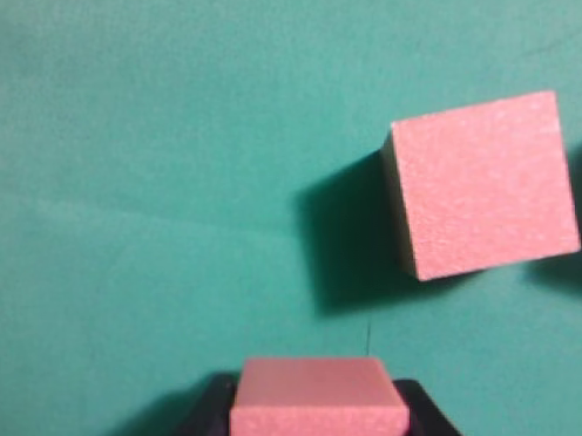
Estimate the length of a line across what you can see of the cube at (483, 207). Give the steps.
Physical span ≈ 3.0 cm
Edge pixels: (465, 108), (495, 265)
Span in the image = √((495 − 465)² + (265 − 108)²) = 160 px
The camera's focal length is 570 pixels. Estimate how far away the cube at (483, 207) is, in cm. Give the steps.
Depth = focal length × physical span / span in the image = 570 × 3.0 / 160 = 10.7 cm
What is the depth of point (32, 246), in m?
0.145
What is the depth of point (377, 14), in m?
0.136
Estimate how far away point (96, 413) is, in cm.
14.5
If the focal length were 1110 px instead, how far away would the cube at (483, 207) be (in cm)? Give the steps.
Depth = focal length × physical span / span in the image = 1110 × 3.0 / 160 = 20.8 cm
